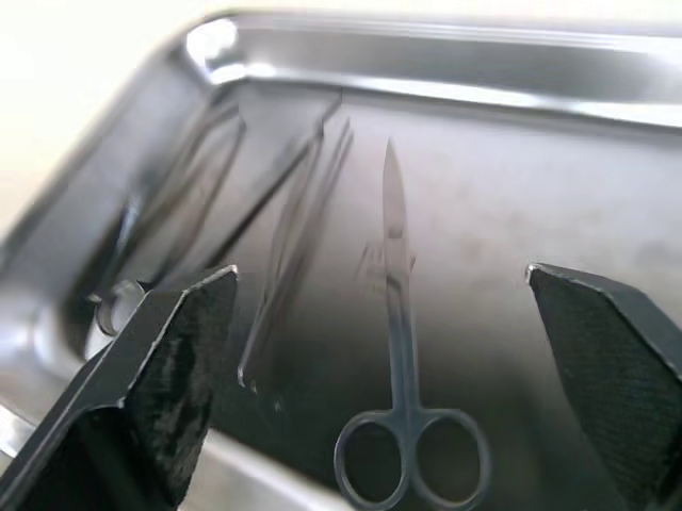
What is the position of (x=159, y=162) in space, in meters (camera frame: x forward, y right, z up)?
(0.193, -0.085, 0.042)

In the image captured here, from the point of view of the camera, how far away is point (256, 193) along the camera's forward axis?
0.621ft

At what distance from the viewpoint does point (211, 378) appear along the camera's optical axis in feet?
0.255

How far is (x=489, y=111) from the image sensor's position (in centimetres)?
17.2

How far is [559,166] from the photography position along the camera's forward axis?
15.7 cm

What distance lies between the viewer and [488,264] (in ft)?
0.468

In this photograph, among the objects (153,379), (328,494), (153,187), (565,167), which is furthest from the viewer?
(153,187)

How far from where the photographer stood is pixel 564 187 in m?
0.153

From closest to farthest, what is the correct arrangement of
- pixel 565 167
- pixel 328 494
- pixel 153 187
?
pixel 328 494 → pixel 565 167 → pixel 153 187

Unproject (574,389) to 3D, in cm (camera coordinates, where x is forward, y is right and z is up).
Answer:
(8.2, 4.7, -2.7)

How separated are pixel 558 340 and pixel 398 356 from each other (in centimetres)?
5.1

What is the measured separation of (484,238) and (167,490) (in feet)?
0.402

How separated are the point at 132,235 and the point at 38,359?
5.8 centimetres

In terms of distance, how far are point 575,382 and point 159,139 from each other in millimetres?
192

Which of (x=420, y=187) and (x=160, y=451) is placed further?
(x=420, y=187)

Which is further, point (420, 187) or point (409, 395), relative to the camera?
point (420, 187)

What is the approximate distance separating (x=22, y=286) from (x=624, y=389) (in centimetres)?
19.6

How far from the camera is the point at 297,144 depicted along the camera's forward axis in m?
0.197

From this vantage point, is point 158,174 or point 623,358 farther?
point 158,174

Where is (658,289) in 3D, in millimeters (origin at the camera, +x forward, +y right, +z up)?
(126, 97, -11)

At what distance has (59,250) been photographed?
16.9 centimetres

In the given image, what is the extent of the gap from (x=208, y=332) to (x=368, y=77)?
159 mm

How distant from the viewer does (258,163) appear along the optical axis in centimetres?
19.9
